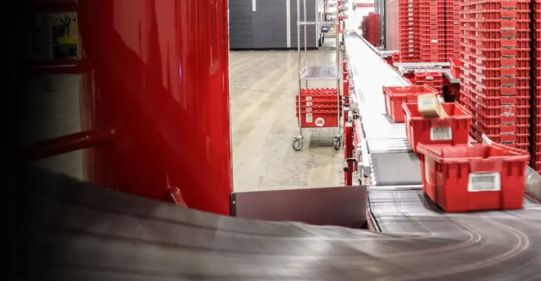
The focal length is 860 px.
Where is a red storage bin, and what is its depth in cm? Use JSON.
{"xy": [473, 176], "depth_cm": 483.5}
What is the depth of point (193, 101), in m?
3.444
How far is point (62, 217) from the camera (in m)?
3.172
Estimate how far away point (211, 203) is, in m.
3.549
